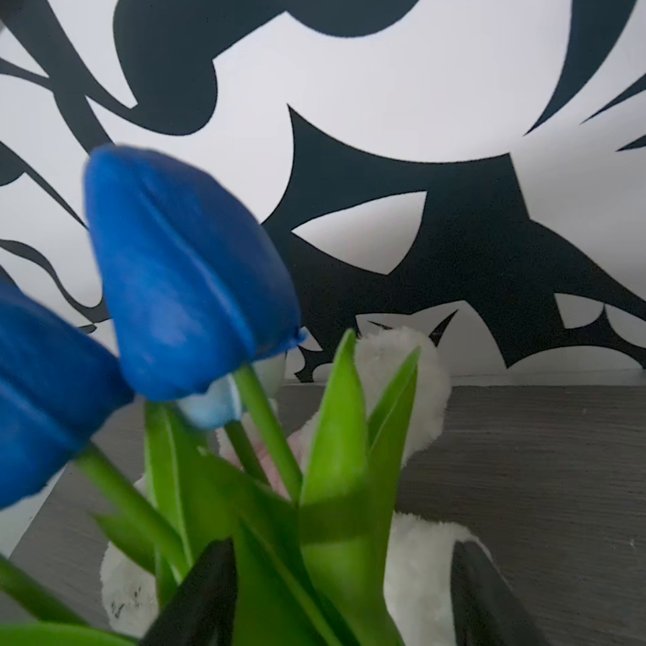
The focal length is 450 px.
**Question:** How distant is the green leaves @ (348, 491) from the gripper fingertips?
[a] 0.5 in [b] 1.1 in
**Answer:** [a] 0.5 in

